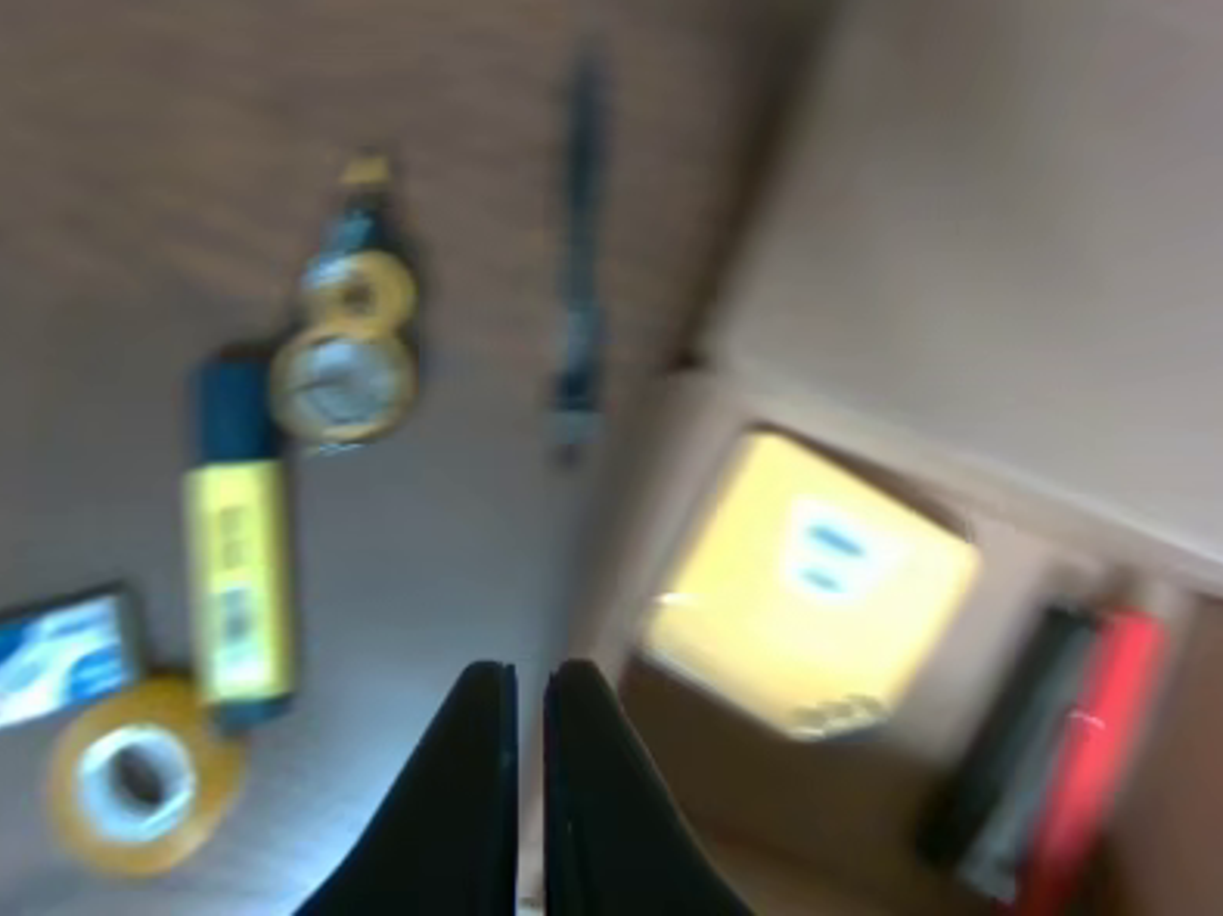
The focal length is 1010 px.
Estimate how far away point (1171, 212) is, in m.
0.234
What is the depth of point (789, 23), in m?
0.340
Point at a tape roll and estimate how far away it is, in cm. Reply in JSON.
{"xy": [141, 762], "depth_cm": 31.7}
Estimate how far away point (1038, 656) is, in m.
0.312
